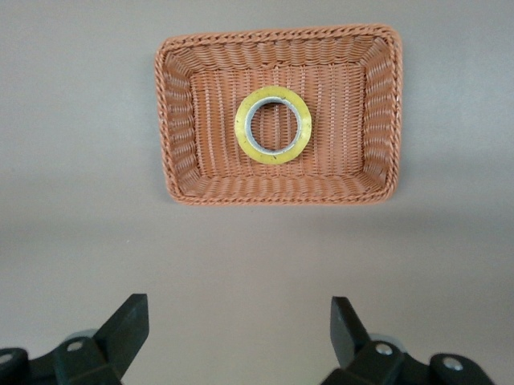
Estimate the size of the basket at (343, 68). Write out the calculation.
Physical span ≈ 34.4 cm
Edge pixels: (159, 116), (400, 113)
Span in pixels = √((400 − 159)² + (116 − 113)²) = 241 px
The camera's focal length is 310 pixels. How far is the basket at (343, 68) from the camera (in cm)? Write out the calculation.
Depth = focal length × physical span / span in pixels = 310 × 34.4 / 241 = 44.2 cm
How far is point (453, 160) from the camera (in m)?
0.489
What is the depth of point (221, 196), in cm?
48.2
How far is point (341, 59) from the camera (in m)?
0.468
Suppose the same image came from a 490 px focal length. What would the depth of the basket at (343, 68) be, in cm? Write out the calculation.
Depth = focal length × physical span / span in pixels = 490 × 34.4 / 241 = 69.9 cm
